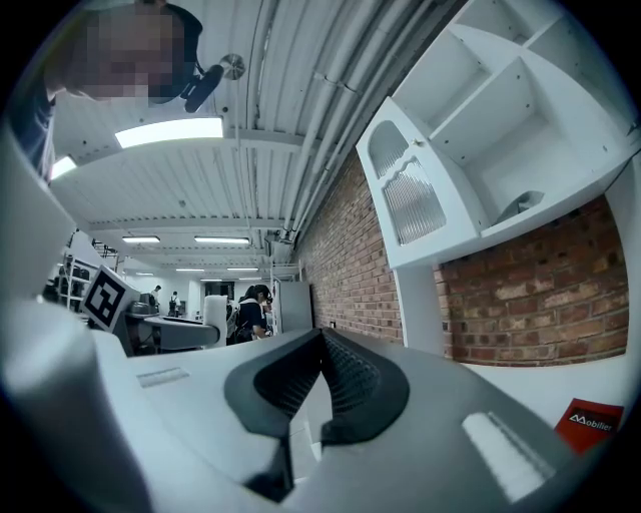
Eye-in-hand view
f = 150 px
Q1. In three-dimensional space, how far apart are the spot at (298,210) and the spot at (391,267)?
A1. 190.5 cm

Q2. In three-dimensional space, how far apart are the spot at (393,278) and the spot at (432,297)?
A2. 34.9 cm

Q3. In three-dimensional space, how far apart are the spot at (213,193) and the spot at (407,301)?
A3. 273.6 cm

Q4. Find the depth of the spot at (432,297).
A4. 52.2 cm

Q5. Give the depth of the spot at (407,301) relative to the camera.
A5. 47.4 cm

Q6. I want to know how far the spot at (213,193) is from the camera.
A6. 197.4 cm

